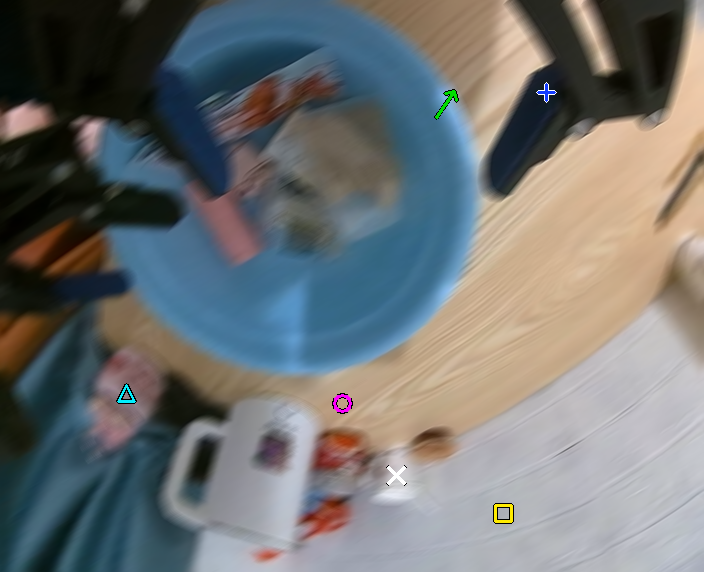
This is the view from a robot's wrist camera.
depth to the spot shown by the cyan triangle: 33.1 centimeters
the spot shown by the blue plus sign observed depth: 5.8 centimeters
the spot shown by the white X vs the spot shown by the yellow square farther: the spot shown by the white X
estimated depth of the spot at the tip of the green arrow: 18.4 centimeters
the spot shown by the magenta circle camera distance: 39.4 centimeters
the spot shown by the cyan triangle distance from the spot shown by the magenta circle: 31.2 centimeters
